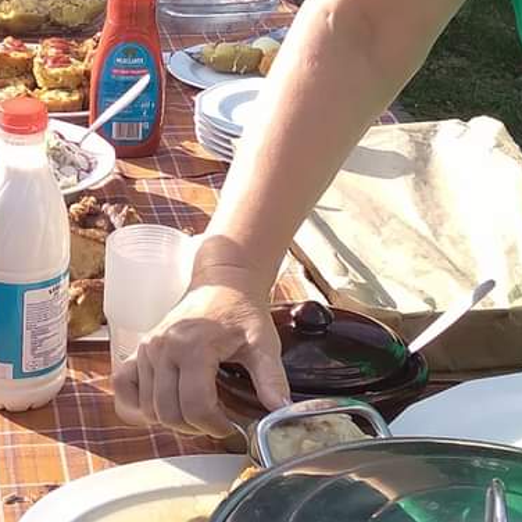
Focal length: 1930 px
I want to know how far the white plastic milk bottle at <15, 268> is from the camera. Answer in a sentence. Answer: From the lens, the white plastic milk bottle at <15, 268> is about 1.5 m away.
Depth reading at the red ketchup bottle at <129, 65>? Answer in a sentence. Answer: Seen from the camera, the red ketchup bottle at <129, 65> lies at a depth of 1.9 m.
Could you check which is nearer to the camera, the paper bag or the surface at <192, 339>? Answer in a sentence. Answer: For the paper bag versus the surface at <192, 339>, closer to the camera is the surface at <192, 339>.
Depth to the surface at <47, 457>, please. Answer in a sentence. Answer: The camera sees the surface at <47, 457> at a depth of 1.5 m.
At what distance from the camera does the surface at <156, 379> appear? Answer in a sentence. Answer: The range from the camera to the surface at <156, 379> is 1.4 m.
Compute the depth of the surface at <143, 272> in camera coordinates. Answer in a sentence. Answer: The z-distance from the camera to the surface at <143, 272> is 1.6 m.
